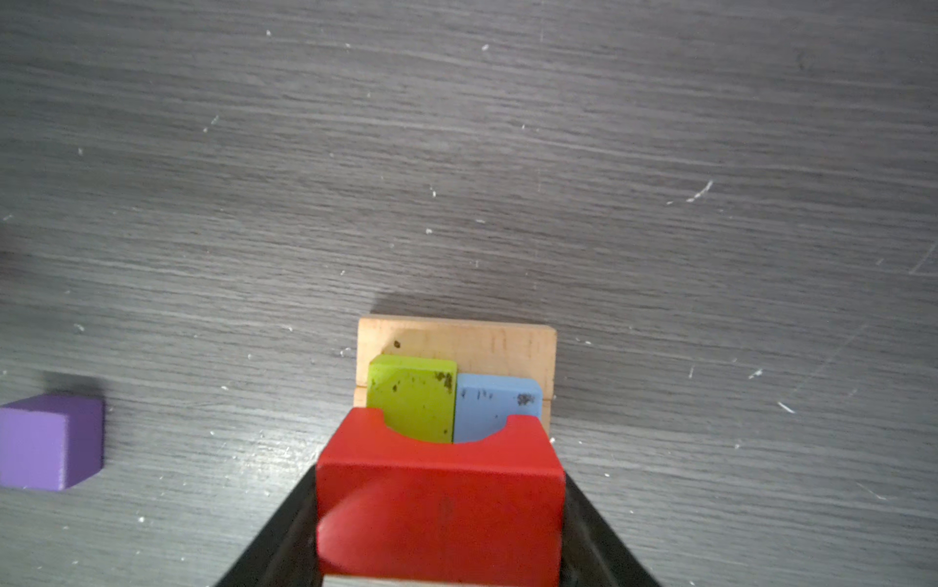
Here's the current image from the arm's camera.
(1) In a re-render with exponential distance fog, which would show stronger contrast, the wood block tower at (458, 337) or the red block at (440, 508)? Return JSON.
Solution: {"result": "the red block"}
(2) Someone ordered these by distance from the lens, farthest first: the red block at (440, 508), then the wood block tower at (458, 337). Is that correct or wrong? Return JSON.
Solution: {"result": "wrong"}
